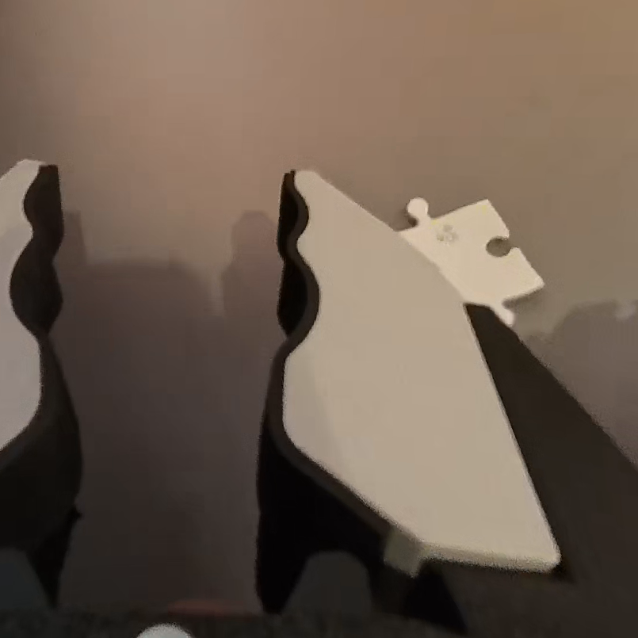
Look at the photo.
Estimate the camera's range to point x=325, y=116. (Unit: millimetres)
197 mm
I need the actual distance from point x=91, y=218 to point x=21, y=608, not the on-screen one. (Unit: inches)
6.1 in
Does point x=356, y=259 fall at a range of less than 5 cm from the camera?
no
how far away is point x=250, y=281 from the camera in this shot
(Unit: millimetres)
183 mm
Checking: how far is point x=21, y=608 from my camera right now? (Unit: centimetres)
5.5 cm
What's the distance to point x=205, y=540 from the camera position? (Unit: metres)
0.164 m
